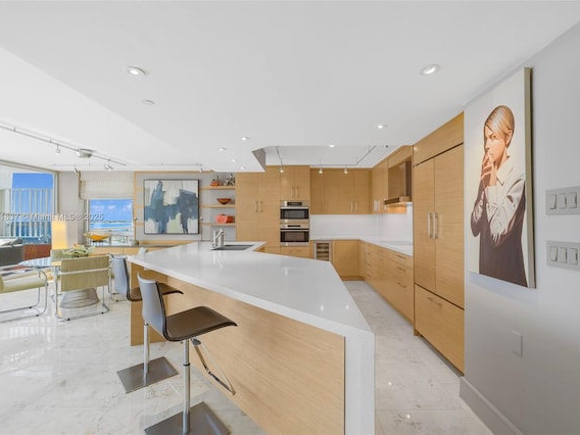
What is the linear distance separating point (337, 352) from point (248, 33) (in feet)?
5.01

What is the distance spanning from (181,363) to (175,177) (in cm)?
492

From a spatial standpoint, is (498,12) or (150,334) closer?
(498,12)

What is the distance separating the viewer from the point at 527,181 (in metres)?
1.40

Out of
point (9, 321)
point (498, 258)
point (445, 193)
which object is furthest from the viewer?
point (9, 321)

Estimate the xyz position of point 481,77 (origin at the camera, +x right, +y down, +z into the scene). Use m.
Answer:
(1.20, -0.88, 1.59)

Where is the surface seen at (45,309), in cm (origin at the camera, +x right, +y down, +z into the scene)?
(-360, 137, 400)

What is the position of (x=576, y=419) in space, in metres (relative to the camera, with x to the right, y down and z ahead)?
(1.34, 0.94, 1.17)

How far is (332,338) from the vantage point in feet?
3.87

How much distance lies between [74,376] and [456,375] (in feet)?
11.1

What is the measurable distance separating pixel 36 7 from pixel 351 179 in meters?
5.36

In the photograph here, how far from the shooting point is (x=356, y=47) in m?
1.32

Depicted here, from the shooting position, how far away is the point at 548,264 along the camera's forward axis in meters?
1.32

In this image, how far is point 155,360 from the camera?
2.54 metres

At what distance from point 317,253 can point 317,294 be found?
4.26 meters

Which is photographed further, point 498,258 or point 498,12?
point 498,258

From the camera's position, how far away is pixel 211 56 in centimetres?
143

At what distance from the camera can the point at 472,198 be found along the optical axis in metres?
1.89

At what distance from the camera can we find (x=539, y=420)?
1.36 m

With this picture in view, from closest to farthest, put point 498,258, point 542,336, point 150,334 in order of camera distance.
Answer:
point 542,336
point 498,258
point 150,334

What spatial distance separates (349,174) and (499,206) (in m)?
4.36

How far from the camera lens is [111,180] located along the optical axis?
21.7 feet
